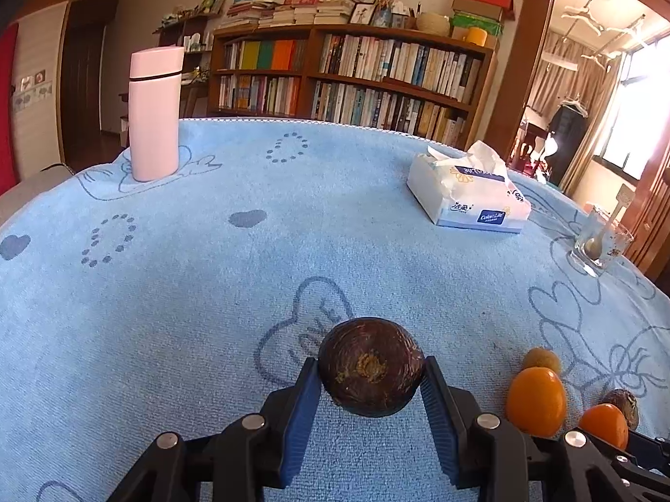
Would you mind estimating how wide the dark brown round fruit located at column 372, row 363 is (centimetres)? Tell me briefly.
4.0 centimeters
distance from camera to the tissue box located at column 458, row 196 (centimetres)? Tell me briefly.
Estimated at 27.0 centimeters.
